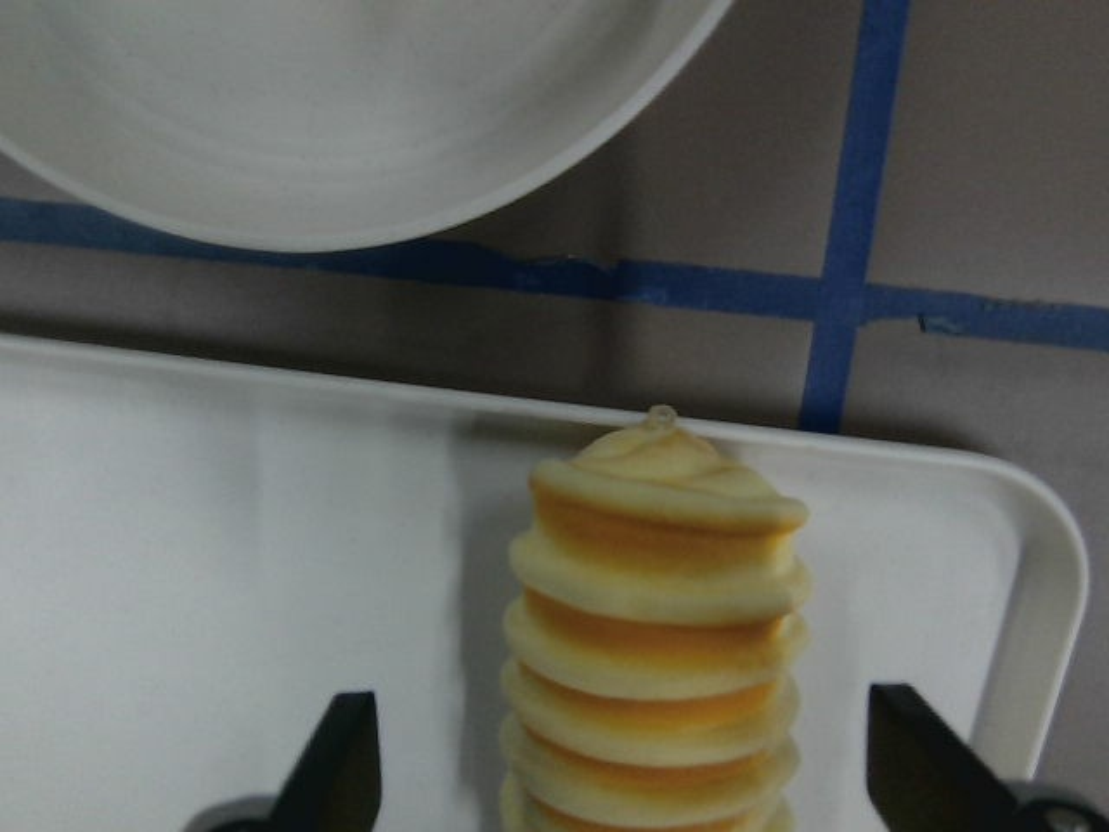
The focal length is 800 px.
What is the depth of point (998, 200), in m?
0.176
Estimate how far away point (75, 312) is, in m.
0.191
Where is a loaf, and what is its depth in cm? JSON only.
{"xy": [659, 624], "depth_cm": 15.4}
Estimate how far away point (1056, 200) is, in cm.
17.5
